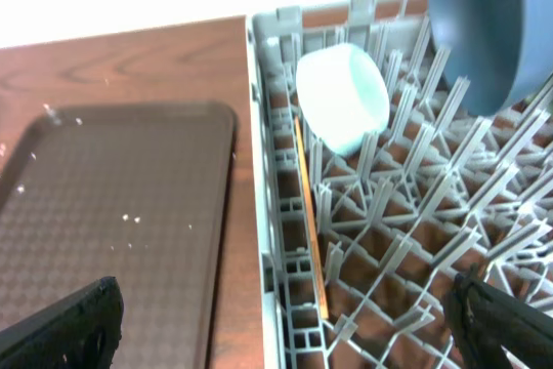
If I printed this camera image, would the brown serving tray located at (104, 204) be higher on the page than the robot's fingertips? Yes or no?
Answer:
yes
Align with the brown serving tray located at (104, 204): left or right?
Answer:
left
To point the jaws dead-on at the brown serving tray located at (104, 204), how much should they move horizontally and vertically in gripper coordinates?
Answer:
left 21.1 centimeters; down 11.8 centimeters
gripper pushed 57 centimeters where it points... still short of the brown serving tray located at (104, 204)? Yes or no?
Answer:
no
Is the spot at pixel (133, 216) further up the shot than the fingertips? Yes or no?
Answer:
yes
